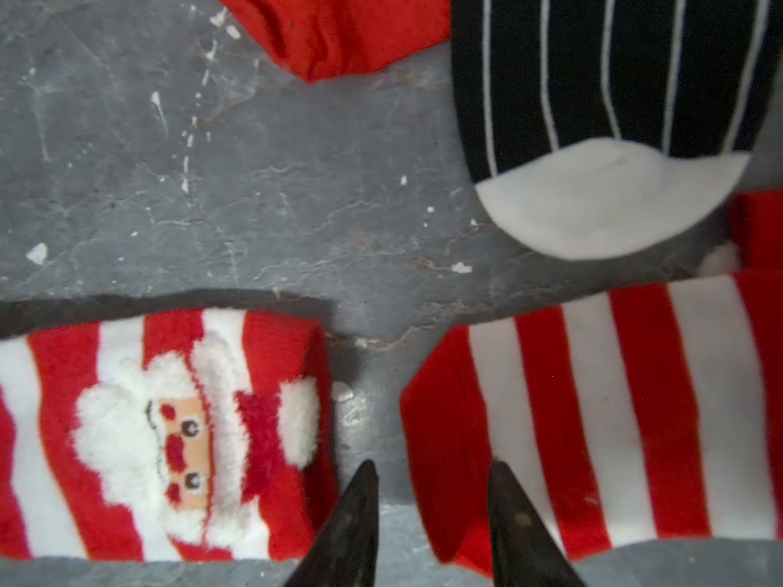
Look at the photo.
[request] Approach-axis distance from fingertips to the red sock at x=334, y=23, please. (in inches) Return JSON.
[reply] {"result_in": 2.1}
[request] Distance from the jaw tips to the red-and-white striped sock at x=146, y=436 along the approach axis? (in inches) Return JSON.
[reply] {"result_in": 0.6}
[request] How much do I need to move up or down, in my own frame, to center the gripper on the red sock at x=334, y=23? (in inches) Return JSON. Count up as positive.
[reply] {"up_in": 4.1}
[request] If I wanted my jaws lined up with the red-and-white striped sock at x=146, y=436, how far would I slide sideways? (in inches) Return JSON. Count left as positive.
[reply] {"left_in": 3.7}
